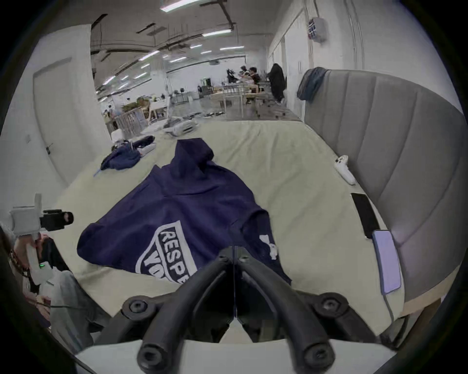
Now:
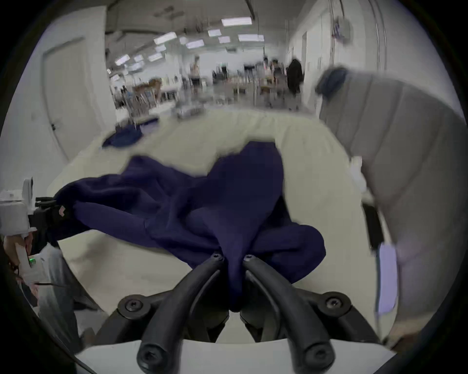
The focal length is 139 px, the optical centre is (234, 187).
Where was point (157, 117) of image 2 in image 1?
[151, 135]
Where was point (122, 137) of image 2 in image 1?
[119, 157]
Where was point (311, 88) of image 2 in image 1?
[294, 91]
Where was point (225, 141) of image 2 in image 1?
[219, 155]
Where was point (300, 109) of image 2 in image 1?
[286, 115]
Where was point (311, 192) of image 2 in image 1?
[303, 192]
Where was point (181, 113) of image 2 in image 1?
[174, 129]
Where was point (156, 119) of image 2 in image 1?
[151, 137]
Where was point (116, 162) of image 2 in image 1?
[116, 182]
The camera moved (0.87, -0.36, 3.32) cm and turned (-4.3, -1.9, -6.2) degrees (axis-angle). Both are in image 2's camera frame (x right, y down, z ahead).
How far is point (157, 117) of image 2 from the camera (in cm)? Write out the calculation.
In image 1: (151, 135)
Lens distortion: too large to triangulate
Estimated depth ≈ 70.7 cm
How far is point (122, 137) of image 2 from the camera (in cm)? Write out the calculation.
In image 1: (119, 157)
Lens distortion: too large to triangulate
Estimated depth ≈ 53.9 cm
